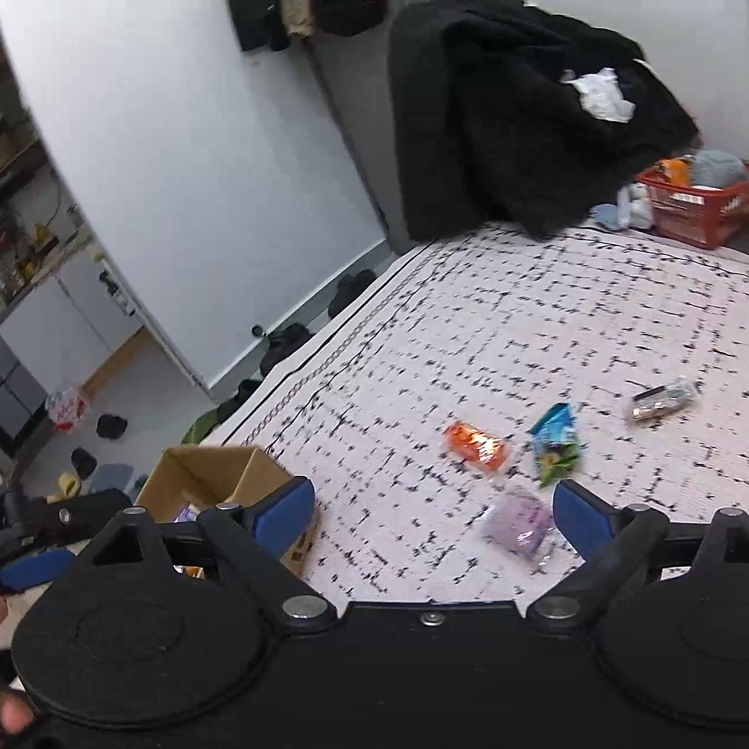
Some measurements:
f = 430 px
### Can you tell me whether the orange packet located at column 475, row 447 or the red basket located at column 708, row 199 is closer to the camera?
orange packet

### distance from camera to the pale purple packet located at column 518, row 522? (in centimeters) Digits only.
27.4

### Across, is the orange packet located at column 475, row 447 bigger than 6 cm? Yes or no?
no

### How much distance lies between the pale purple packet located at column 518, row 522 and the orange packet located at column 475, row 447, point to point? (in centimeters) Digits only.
8.1

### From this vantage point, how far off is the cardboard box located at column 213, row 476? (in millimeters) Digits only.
376

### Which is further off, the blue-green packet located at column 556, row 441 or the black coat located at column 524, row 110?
black coat

